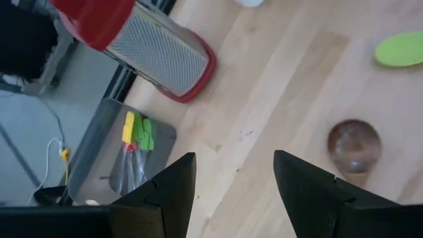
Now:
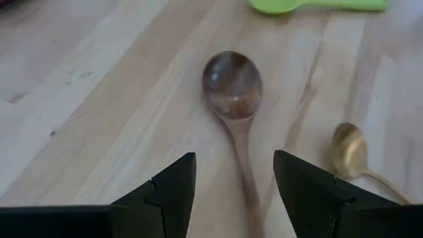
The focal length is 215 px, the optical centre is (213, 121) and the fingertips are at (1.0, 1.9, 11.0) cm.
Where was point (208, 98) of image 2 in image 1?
[332, 156]
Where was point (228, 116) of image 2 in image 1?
[348, 171]
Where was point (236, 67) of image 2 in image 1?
[355, 135]
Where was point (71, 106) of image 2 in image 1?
[244, 155]
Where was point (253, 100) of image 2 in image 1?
[370, 160]
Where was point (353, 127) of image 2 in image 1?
out of view
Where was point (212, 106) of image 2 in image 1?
[335, 162]
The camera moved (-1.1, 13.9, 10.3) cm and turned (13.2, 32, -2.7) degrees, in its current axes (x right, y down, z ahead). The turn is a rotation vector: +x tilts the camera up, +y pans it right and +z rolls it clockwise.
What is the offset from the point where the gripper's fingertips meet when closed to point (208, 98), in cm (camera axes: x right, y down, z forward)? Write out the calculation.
In image 1: (332, 156)
Lens distortion: small
Corrected for the turn = (332, 156) rotated by (-13.2, -32, 2.7) degrees = (201, 205)
Disparity in y = 205 - 98 = 107 px
Pixels from centre = 205 - 121 = 84 px
Depth = (focal length * move down - pixels from centre * move ahead) / disparity = (215 * 13.9 - 84 * 10.3) / 107 = (2988.5 - 865.2) / 107 = 2123.3 / 107 = 19.8 cm
Right of the camera = (x - centre x) * depth / focal length = (208 - 213) * 19.8 / 215 = -0.5 cm
Down from the camera = (y - centre y) * depth / focal length = (98 - 121) * 19.8 / 215 = -2.1 cm
Offset = (right, down, depth) - fingertips = (-0.5, -2.1, 19.8) - (1.0, 1.9, 11.0) = (-1.5, -4.0, 8.8) cm
Would the fingertips close on that exact spot? no
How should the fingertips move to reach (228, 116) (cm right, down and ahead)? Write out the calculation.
In image 1: (348, 171)
Lens distortion: small
Corrected for the turn = (348, 171) rotated by (-13.2, -32, 2.7) degrees = (214, 219)
Disparity in y = 219 - 116 = 103 px
Pixels from centre = 219 - 121 = 98 px
Depth = (focal length * move down - pixels from centre * move ahead) / disparity = (215 * 13.9 - 98 * 10.3) / 103 = (2988.5 - 1009.4) / 103 = 1979.1 / 103 = 19.2 cm
Right of the camera = (x - centre x) * depth / focal length = (228 - 213) * 19.2 / 215 = 1.3 cm
Down from the camera = (y - centre y) * depth / focal length = (116 - 121) * 19.2 / 215 = -0.4 cm
Offset = (right, down, depth) - fingertips = (1.3, -0.4, 19.2) - (1.0, 1.9, 11.0) = (0.3, -2.3, 8.2) cm
Would the fingertips close on that exact spot? no
